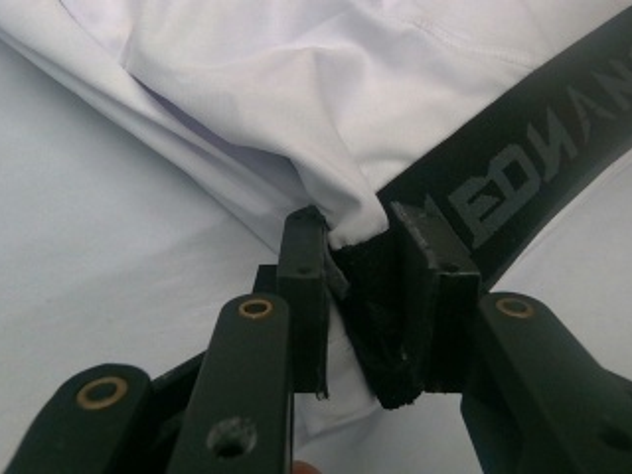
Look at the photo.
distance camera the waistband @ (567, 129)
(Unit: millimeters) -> 132
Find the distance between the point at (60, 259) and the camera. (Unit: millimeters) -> 99
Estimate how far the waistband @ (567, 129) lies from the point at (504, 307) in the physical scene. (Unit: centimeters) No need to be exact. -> 9
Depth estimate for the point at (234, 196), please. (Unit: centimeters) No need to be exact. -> 10
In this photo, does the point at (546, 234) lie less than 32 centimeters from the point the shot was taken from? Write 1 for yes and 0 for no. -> 1
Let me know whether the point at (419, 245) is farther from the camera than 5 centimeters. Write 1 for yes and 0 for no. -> 1
